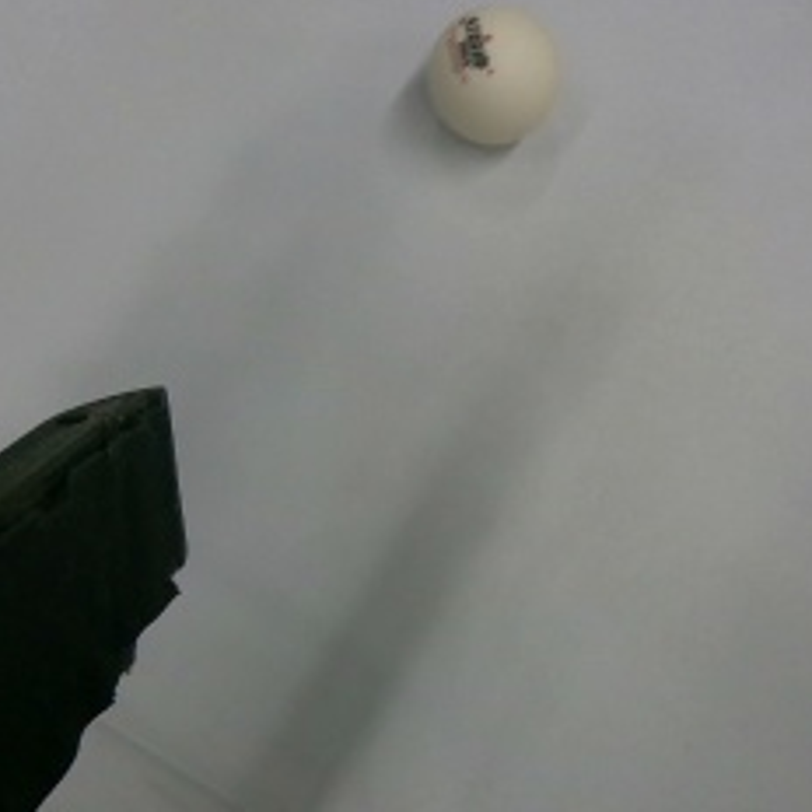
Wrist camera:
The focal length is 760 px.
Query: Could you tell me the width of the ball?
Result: 0.039m.
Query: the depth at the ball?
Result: 0.217m.
